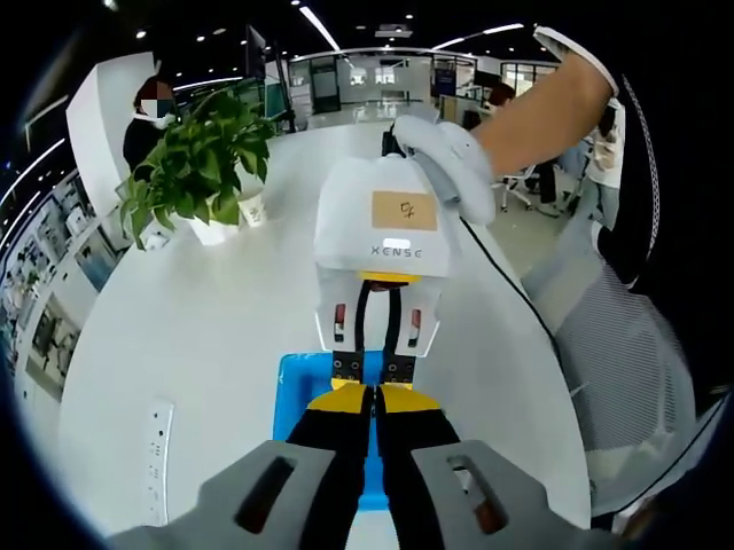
<question>How far is it from the container seen at (x=297, y=390) over to point (x=486, y=440) in cm?</question>
<answer>Approx. 23.1 cm.</answer>
<question>Point (x=380, y=72) or the container seen at (x=297, y=390): which one is nearer the camera?</question>
<answer>The container seen at (x=297, y=390).</answer>
<question>Quick sanity check: point (x=461, y=319) more than 80 cm out from the camera?</question>
<answer>No.</answer>
<question>In this image, is point (x=515, y=198) over 120 cm away from the camera?</question>
<answer>Yes.</answer>
<question>What's nearer the camera in this picture, point (x=264, y=400) or point (x=486, y=440)?</question>
<answer>Point (x=486, y=440).</answer>
<question>Find the depth of point (x=239, y=135). (in cm)</question>
<answer>Approx. 36.5 cm.</answer>
<question>Say the depth of point (x=466, y=317). (in cm)</question>
<answer>Approx. 33.0 cm.</answer>
<question>How far is it from point (x=380, y=72) over to point (x=515, y=198) in cm?</question>
<answer>Approx. 419.6 cm.</answer>
